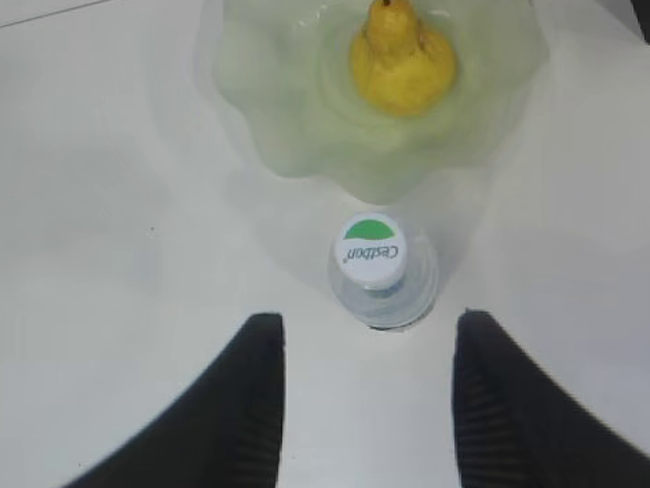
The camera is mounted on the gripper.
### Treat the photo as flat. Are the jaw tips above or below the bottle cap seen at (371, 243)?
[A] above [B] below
[B] below

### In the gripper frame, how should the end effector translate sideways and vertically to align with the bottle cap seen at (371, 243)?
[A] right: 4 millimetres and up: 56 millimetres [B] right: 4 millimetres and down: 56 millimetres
[B] right: 4 millimetres and down: 56 millimetres

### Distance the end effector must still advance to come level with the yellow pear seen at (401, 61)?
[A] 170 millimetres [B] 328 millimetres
[B] 328 millimetres

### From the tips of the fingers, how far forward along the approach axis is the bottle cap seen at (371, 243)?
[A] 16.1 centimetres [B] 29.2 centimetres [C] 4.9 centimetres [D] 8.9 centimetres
[A] 16.1 centimetres

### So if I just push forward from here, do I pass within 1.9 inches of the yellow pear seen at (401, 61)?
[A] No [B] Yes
[B] Yes

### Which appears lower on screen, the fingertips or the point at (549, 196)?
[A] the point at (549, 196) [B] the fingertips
[B] the fingertips

